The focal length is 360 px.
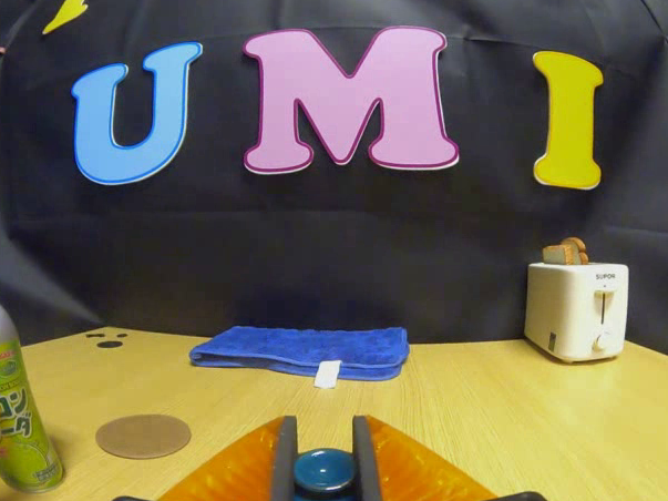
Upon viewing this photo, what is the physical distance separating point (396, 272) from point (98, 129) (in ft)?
2.289

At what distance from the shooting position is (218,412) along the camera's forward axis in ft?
1.158

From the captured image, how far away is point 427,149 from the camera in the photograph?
57.6 cm

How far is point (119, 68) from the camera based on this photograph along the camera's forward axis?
55.7 centimetres

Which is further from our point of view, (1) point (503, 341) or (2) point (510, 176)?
(1) point (503, 341)

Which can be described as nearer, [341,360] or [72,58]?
[341,360]

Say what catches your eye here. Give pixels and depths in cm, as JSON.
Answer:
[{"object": "teacup lid", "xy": [324, 494], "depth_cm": 9.2}, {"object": "white toaster", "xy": [577, 309], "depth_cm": 44.0}]

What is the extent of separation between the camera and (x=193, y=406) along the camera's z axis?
1.195 ft

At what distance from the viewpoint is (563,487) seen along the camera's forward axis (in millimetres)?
169

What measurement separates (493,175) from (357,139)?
0.834ft

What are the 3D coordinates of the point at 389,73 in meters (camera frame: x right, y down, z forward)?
(0.099, -0.352, 0.546)

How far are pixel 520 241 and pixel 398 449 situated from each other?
0.606 m

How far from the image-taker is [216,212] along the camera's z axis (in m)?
0.627

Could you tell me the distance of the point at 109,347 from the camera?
582mm

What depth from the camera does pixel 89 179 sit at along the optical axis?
615mm

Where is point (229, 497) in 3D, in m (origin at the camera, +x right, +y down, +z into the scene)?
(-0.029, 0.080, 0.075)

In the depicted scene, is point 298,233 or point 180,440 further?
point 298,233

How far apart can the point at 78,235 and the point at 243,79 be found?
0.529 metres
